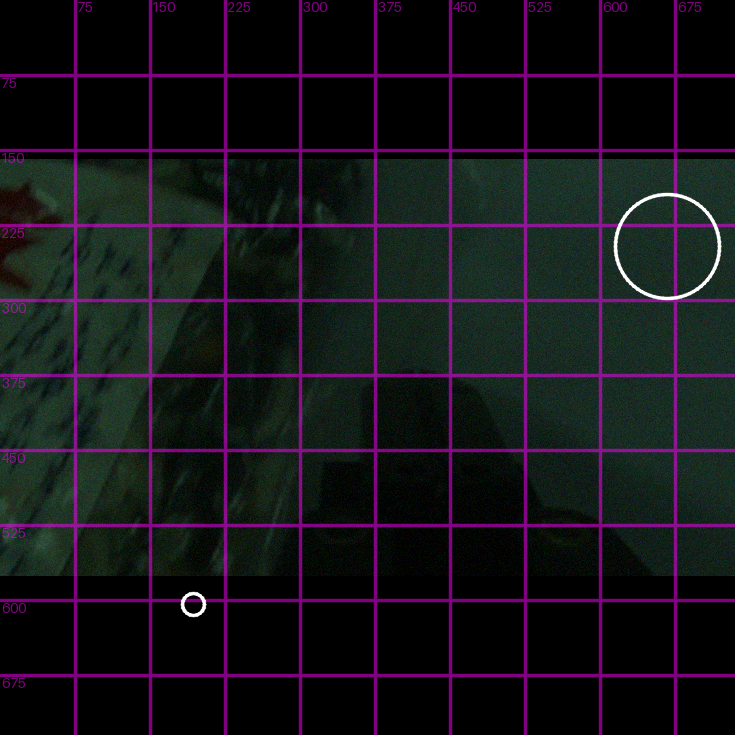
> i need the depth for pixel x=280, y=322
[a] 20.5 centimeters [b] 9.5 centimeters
[b]
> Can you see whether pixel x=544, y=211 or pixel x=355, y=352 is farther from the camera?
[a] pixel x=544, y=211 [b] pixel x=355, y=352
[a]
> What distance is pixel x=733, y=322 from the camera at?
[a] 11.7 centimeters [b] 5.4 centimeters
[a]
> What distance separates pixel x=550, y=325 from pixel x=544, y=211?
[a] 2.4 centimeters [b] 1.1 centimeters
[a]
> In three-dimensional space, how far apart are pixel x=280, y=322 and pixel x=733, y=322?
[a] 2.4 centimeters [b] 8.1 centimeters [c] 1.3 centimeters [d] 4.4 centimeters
[b]
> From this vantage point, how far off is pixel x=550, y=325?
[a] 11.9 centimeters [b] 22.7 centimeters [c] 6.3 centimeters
[a]
